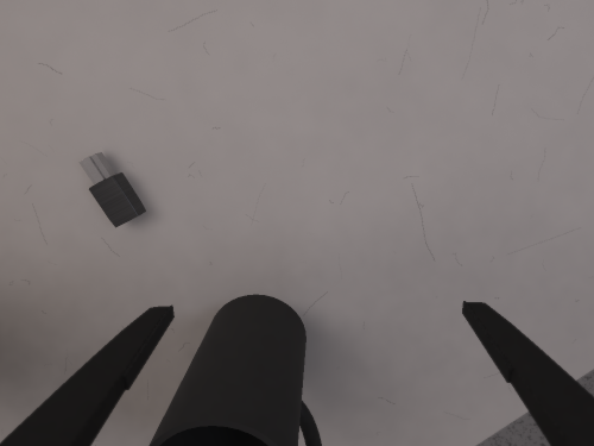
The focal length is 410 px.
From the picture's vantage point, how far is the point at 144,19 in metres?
0.230

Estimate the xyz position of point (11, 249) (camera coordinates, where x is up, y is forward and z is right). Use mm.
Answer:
(-17, 276, -181)

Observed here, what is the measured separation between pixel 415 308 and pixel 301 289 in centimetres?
7.8

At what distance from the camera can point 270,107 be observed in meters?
0.239

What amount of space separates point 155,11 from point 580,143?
0.834 feet

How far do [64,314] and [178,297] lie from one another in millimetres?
78

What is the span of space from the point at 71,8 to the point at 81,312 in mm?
185

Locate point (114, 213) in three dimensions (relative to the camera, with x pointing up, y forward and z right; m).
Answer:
(0.006, 0.251, -0.107)

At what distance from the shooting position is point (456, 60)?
224mm

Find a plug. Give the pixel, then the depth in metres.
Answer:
(112, 190), 0.247 metres

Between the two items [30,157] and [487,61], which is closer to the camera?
[487,61]

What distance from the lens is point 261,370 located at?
8.03 inches

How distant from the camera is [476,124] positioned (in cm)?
23.3

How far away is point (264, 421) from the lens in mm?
176

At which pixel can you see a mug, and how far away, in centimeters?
(247, 397), 18.4 centimeters

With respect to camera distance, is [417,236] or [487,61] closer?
[487,61]

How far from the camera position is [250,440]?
0.238 meters

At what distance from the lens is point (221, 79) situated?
23.6 centimetres
